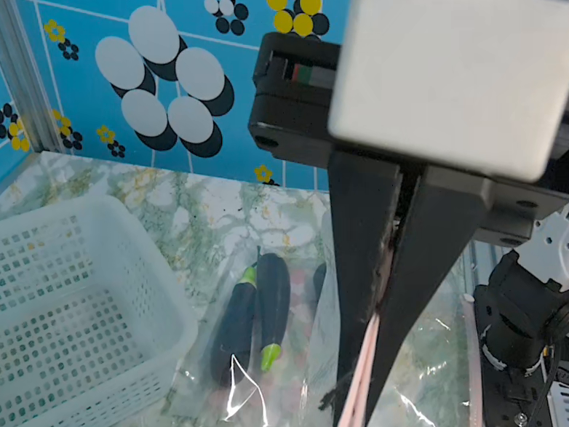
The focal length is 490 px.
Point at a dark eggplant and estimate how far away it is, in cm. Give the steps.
Pixel: (271, 272)
Edges: (272, 253), (272, 365)
Size in pixels = 365 − 253 = 112 px
Physical size ≈ 14.3 cm
Depth = focal length × physical size ÷ size in pixels = 490 × 14.3 ÷ 112 = 62.6 cm
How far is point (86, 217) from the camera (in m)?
0.598
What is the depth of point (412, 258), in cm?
13.7
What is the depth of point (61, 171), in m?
0.797
